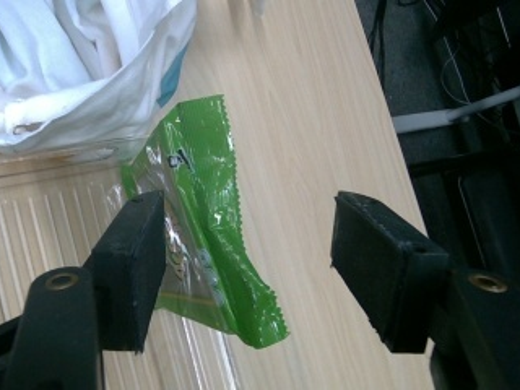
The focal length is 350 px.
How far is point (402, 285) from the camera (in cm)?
7.1
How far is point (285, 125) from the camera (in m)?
0.365
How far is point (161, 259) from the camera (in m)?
0.095
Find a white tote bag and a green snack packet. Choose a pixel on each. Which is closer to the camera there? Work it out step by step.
White tote bag: at (10, 77), depth: about 24.7 cm
Green snack packet: at (215, 291), depth: about 16.1 cm
Compare the depths: 16.1 < 24.7
Closer to the camera: green snack packet
